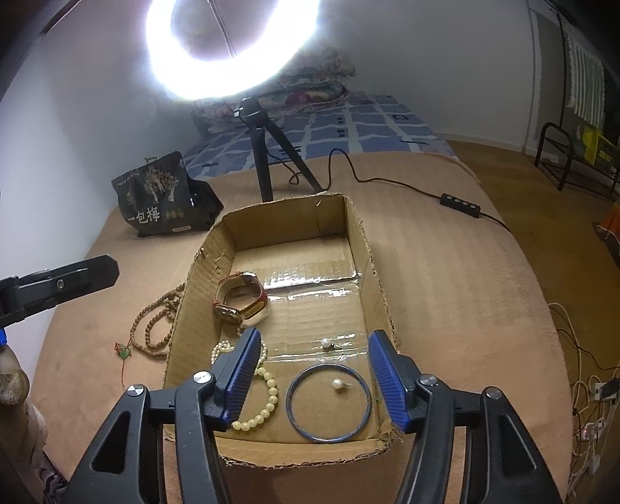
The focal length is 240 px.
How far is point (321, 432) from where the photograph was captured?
16.0 cm

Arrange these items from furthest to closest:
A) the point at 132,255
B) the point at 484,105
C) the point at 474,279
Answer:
1. the point at 484,105
2. the point at 132,255
3. the point at 474,279

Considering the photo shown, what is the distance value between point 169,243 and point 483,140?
1.95 metres

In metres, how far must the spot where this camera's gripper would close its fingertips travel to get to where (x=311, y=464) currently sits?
0.08

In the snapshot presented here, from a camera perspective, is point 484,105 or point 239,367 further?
point 484,105

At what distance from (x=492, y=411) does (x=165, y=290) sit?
0.38 m

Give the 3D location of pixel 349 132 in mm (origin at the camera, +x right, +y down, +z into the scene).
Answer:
(115, -420, 639)

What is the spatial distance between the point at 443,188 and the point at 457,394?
0.39 metres

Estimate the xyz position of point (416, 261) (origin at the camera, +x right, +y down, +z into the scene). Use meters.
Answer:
(0.125, -0.009, 0.265)

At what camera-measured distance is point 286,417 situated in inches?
6.77

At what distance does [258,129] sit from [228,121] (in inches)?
34.48

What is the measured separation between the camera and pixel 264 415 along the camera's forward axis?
0.17 m

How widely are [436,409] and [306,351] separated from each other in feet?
0.54

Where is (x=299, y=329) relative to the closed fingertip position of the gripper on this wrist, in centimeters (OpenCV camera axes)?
(-1.4, 2.3, 10.1)

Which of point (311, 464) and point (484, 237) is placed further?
point (484, 237)

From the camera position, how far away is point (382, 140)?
55.7cm

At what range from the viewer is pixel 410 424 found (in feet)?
0.20

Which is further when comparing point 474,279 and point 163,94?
point 163,94

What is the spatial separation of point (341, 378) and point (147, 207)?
1.468 ft

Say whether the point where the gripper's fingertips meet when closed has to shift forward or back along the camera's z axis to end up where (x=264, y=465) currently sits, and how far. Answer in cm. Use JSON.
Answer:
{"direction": "back", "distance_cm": 2.6}

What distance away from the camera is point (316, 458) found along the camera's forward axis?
0.11 metres

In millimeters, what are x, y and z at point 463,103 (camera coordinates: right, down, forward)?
(1013, -1109, 1058)

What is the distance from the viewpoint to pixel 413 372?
0.262 ft

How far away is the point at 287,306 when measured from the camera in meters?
0.25

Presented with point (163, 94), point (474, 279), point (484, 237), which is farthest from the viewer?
point (163, 94)

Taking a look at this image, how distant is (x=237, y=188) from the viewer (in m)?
0.47

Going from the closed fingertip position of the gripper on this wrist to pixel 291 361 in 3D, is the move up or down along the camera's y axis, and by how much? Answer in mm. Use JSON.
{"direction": "down", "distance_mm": 48}
